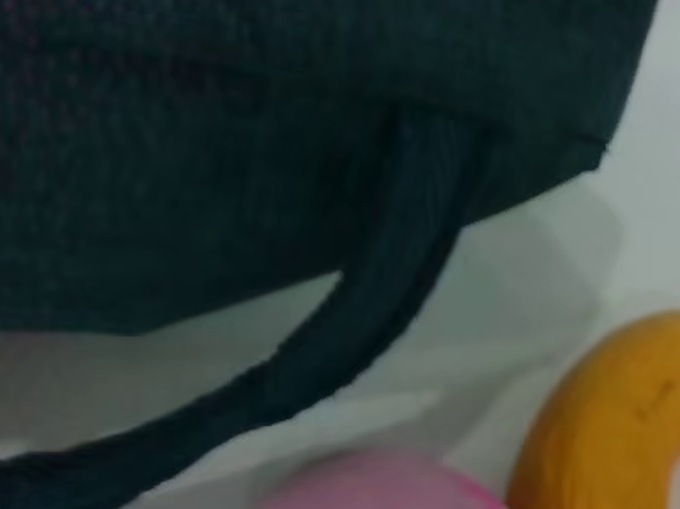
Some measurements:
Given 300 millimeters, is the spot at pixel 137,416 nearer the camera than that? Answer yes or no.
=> Yes
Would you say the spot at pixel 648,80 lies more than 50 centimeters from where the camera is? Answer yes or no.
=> No
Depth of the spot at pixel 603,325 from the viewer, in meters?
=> 0.290 meters
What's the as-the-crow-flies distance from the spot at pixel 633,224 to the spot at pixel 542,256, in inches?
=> 1.4 inches
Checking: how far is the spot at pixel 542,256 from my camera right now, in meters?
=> 0.301 meters
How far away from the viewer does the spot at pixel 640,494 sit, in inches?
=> 8.9 inches
